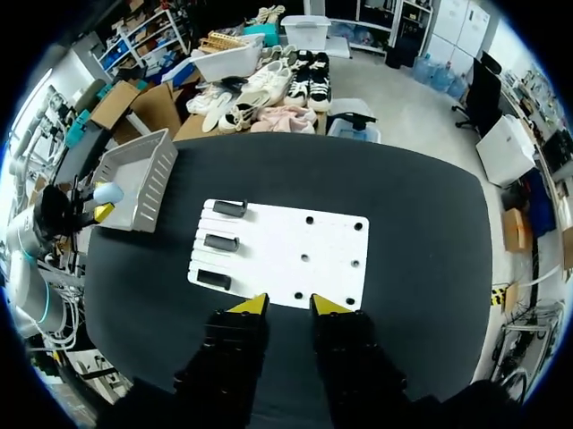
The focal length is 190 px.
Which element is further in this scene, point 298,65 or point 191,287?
point 298,65

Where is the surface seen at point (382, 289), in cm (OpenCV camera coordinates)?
(15.2, 10.7, 27.2)

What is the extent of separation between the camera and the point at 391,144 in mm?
1243

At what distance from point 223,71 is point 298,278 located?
3.911 ft

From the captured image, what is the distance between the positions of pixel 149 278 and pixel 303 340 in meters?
0.33

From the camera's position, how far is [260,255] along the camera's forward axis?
0.977ft

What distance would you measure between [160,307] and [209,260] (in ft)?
0.54

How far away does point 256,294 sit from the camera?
0.922ft

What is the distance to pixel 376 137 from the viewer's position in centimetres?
99.7

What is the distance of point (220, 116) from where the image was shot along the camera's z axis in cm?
69.4

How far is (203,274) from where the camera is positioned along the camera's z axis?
271 millimetres

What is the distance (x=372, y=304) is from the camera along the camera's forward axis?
0.27 m

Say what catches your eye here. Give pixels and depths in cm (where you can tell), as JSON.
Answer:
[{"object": "board", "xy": [331, 247], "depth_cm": 29.2}, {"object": "case", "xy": [108, 192]}, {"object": "basket", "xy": [142, 174]}]

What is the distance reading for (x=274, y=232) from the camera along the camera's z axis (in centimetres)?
30.6

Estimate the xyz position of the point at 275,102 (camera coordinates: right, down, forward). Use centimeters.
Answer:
(-6.7, -54.3, 70.9)

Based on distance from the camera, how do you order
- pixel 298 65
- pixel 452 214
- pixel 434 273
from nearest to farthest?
1. pixel 434 273
2. pixel 452 214
3. pixel 298 65

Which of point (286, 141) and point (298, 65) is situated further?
point (298, 65)
